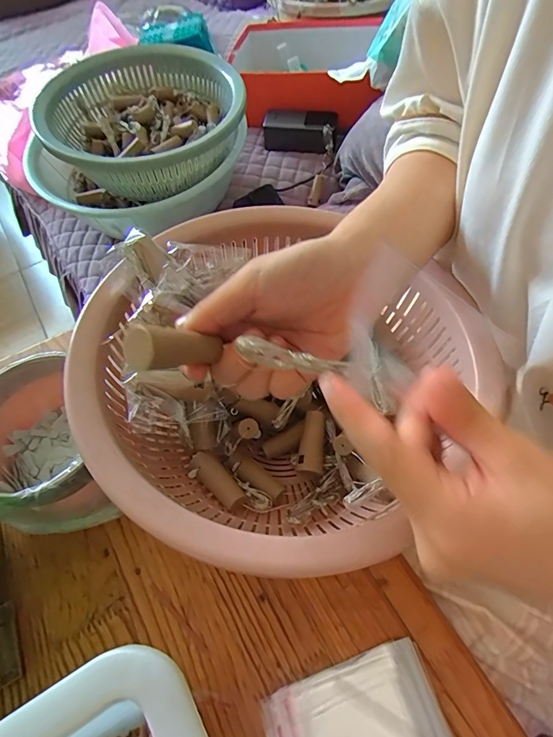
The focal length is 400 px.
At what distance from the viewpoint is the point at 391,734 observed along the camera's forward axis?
0.246m

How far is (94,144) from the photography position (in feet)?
1.866

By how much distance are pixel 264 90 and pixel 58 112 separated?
32.4 centimetres

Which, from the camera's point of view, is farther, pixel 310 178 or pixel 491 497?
pixel 310 178

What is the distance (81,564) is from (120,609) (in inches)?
1.93

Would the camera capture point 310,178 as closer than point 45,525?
No

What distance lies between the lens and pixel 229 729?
25.7 centimetres

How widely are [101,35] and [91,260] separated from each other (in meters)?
0.342

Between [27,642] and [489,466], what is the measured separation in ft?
1.102

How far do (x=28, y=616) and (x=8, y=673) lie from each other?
3.4 centimetres

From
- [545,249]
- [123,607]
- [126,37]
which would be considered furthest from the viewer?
[126,37]

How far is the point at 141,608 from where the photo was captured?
0.967 ft

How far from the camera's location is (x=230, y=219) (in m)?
0.346

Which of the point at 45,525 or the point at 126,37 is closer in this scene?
the point at 45,525

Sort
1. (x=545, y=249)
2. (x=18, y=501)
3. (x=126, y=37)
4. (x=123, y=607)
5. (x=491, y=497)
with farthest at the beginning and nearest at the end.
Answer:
(x=126, y=37), (x=123, y=607), (x=18, y=501), (x=545, y=249), (x=491, y=497)

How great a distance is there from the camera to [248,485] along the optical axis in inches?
11.88

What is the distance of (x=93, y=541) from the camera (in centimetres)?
32.3

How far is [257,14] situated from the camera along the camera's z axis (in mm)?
1030

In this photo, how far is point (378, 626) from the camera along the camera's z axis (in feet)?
0.923

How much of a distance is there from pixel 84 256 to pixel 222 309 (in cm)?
54.4

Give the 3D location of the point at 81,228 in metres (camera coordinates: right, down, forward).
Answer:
(-0.324, -0.232, 0.663)

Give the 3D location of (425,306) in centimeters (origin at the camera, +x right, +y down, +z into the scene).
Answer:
(12.1, -5.1, 32.4)

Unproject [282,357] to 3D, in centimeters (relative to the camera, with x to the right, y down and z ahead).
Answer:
(0.3, -0.5, 19.0)
